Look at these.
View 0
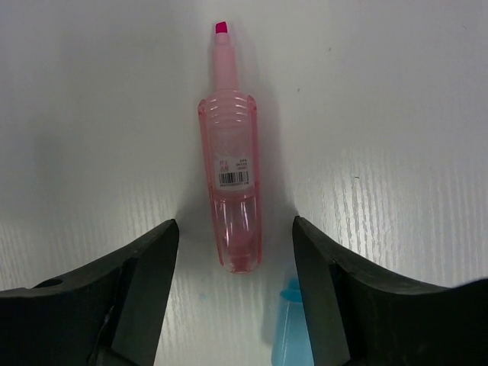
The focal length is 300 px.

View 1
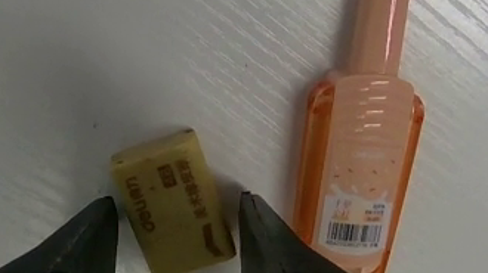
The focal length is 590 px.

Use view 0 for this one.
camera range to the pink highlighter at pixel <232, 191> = 6in
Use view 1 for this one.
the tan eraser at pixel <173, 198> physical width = 1in
